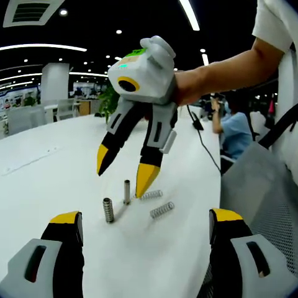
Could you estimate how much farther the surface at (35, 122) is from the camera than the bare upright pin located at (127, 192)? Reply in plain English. Close to 73.5 centimetres.
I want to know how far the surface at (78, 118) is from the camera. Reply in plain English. Estimated at 103.4 centimetres.
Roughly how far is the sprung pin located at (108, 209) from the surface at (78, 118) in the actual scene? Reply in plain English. About 107.9 centimetres apart.
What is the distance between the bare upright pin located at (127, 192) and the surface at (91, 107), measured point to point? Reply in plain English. Roughly 467.3 centimetres.
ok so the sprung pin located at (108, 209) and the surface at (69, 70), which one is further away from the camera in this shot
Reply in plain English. It's the surface at (69, 70).
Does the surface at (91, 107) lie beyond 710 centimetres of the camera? No
